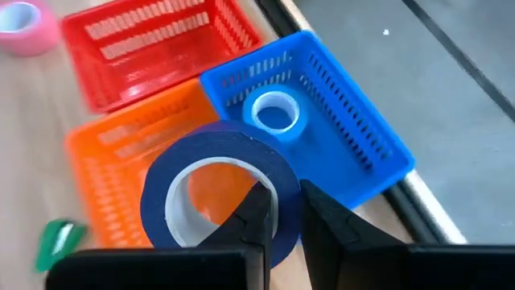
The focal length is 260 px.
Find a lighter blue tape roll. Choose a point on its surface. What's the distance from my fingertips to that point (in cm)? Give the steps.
Where the fingertips would meet: pixel (287, 189), depth ≈ 10.9 cm
Lighter blue tape roll: pixel (274, 96), depth ≈ 25.2 cm
Ahead = object depth - fingertip depth = 25.2 - 10.9 = 14.3 cm
Right of the fingertips ≈ 0.2 cm
Down from the fingertips ≈ -6.6 cm
Total distance = √(ahead² + right² + down²) = √(14.3² + 0.2² + (-6.6)²) = 15.8 cm
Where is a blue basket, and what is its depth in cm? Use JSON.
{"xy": [351, 156], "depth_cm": 25.3}
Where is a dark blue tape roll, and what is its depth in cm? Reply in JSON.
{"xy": [231, 139], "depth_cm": 9.4}
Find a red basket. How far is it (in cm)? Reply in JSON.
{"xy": [146, 43], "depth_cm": 28.5}
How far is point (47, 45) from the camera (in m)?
0.283
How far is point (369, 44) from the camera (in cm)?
139.2
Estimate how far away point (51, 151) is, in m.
0.245
